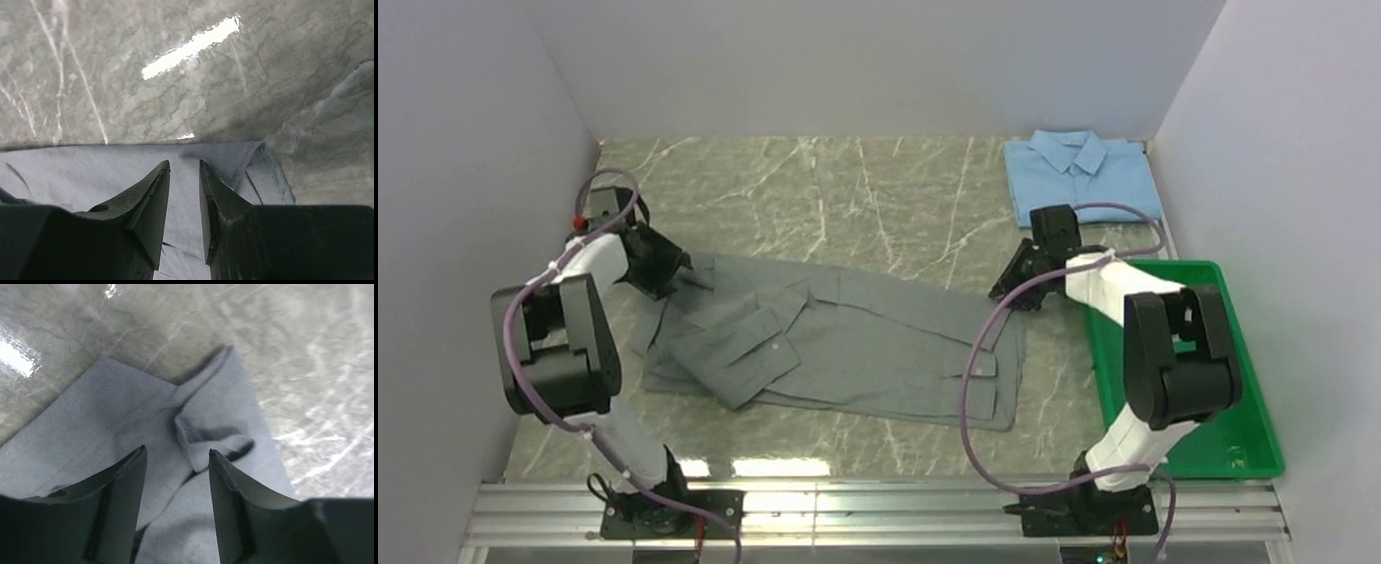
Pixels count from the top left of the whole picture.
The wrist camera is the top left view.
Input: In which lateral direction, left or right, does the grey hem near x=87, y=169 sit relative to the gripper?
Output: Horizontally, the grey hem near x=87, y=169 is offset from the gripper to the left.
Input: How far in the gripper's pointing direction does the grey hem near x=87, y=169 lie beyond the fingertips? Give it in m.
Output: Projected onto the approach axis, the distance from the fingertips to the grey hem near x=87, y=169 comes to 0.042 metres.
